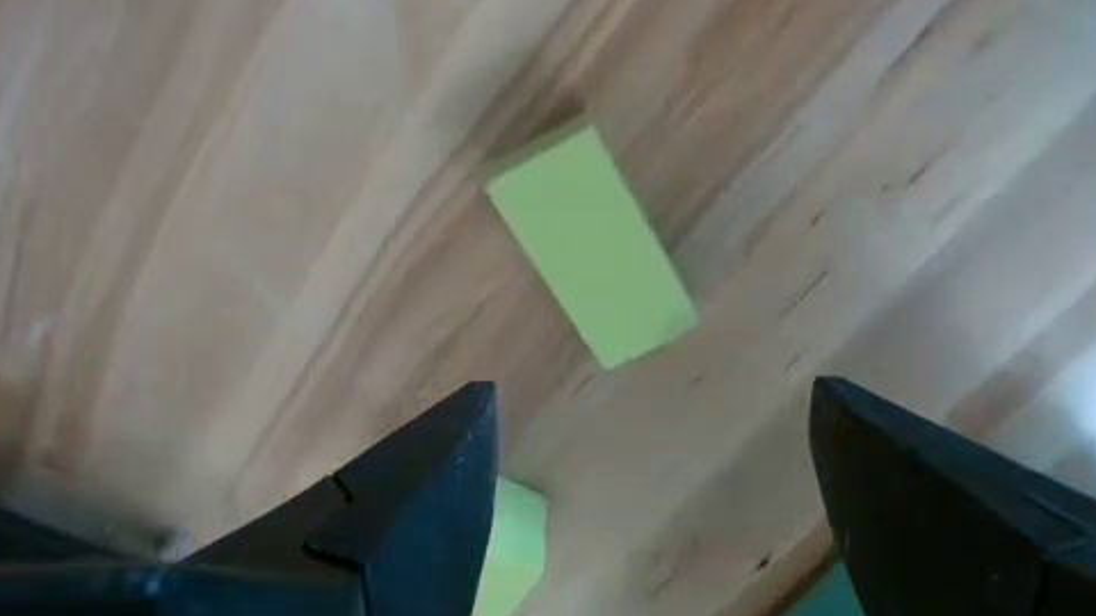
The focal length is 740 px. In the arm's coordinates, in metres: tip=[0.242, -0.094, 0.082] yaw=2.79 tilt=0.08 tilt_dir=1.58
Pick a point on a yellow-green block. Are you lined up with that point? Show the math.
Yellow-green block: pixel (560, 192)
Where the gripper would land: (627, 222)
Gap right in the image ≈ -0.016 m
Gap up in the image ≈ 0.008 m
Image right, in the arm's axes = (cos(yaw), sin(yaw)) = (cos(2.79), sin(2.79)) = (-0.939, 0.344)
Image up, in the arm's axes = (-sin(yaw), cos(yaw)) = (-0.344, -0.939)
Move = gap right × image right + gap up × image up = -0.016 × (-0.939, 0.344) + 0.008 × (-0.344, -0.939) = (0.012, -0.013) m
New position = tip + move = (0.242, -0.094) + (0.012, -0.013) = (0.254, -0.107) m
Length of the move = √(0.012² + (-0.013)²) = 0.018 m
Lined up (within 0.02 m)? 0.018 < 0.02, so yes
